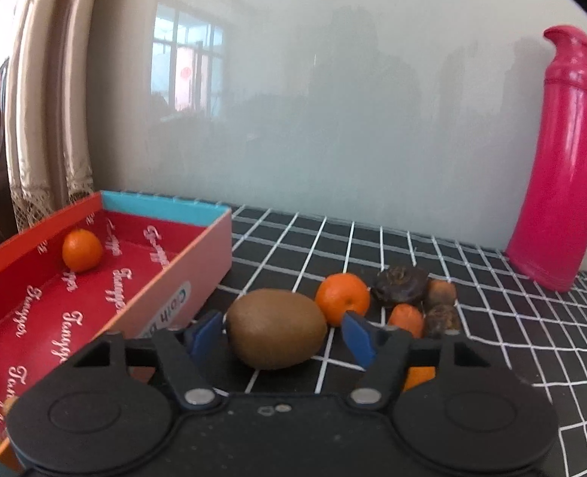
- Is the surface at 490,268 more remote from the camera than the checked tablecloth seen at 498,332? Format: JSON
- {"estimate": true}
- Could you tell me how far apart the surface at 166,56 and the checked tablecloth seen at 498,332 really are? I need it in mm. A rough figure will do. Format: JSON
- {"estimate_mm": 589}
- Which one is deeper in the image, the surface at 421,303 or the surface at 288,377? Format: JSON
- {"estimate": "surface at 421,303"}
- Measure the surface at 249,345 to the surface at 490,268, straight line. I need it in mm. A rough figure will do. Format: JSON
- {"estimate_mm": 320}
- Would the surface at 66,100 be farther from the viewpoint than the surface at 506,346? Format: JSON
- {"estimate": true}
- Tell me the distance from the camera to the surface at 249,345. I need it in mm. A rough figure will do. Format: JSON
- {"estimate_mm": 143}
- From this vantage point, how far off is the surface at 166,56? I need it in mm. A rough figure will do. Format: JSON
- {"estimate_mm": 370}
